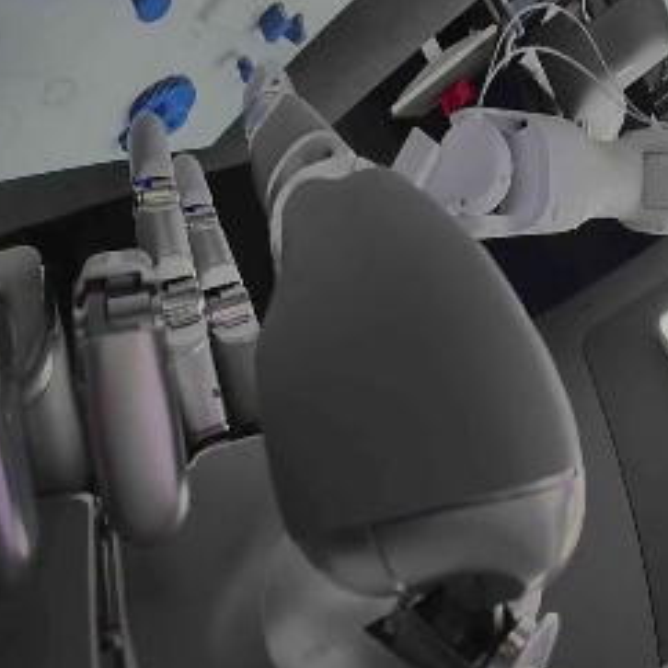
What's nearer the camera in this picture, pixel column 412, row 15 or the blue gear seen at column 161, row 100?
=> The blue gear seen at column 161, row 100, it seems.
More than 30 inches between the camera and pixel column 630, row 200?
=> No.
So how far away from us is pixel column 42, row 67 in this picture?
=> Estimated at 0.144 meters.
